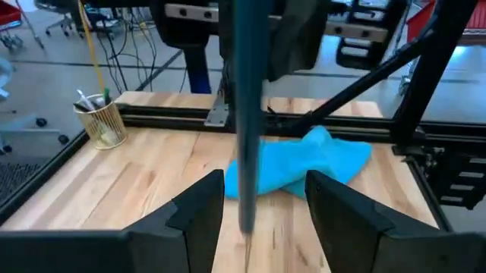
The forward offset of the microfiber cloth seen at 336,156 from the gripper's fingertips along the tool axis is 35.7 centimeters.
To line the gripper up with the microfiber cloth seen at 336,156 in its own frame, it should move 17.3 centimeters right and 14.6 centimeters down.
